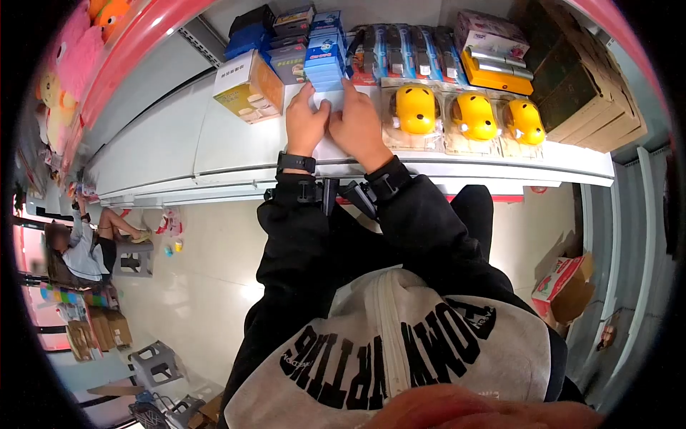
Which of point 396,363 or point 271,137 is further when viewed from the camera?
point 271,137

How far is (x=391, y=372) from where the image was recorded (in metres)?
0.16

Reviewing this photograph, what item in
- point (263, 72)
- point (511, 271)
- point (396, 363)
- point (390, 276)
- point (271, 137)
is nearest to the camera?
point (396, 363)

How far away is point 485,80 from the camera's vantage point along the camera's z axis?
1.063ft

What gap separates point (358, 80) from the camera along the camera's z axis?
393 mm

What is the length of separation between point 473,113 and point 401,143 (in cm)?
13.9

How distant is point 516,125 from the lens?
29.4 centimetres

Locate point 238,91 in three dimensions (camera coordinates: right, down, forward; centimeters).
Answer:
(-18.6, -19.4, 30.3)

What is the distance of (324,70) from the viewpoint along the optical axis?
320mm

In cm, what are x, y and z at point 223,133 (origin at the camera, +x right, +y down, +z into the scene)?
(-28.8, -16.7, 43.1)

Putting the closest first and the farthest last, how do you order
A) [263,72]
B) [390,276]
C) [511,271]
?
[390,276]
[263,72]
[511,271]

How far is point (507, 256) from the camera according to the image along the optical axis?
89.1 centimetres

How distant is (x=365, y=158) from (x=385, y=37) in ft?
1.09

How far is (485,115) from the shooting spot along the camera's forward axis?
288 millimetres

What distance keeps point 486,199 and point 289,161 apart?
0.62 m

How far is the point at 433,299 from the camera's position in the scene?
253 millimetres

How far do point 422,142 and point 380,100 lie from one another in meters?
0.12

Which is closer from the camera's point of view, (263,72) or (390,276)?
(390,276)

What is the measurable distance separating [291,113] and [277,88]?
0.10m

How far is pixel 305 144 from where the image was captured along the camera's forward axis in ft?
1.13

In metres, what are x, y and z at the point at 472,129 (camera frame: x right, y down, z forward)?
(0.202, -0.123, 0.300)

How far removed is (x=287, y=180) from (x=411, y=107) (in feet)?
0.76

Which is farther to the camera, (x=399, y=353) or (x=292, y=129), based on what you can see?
(x=292, y=129)
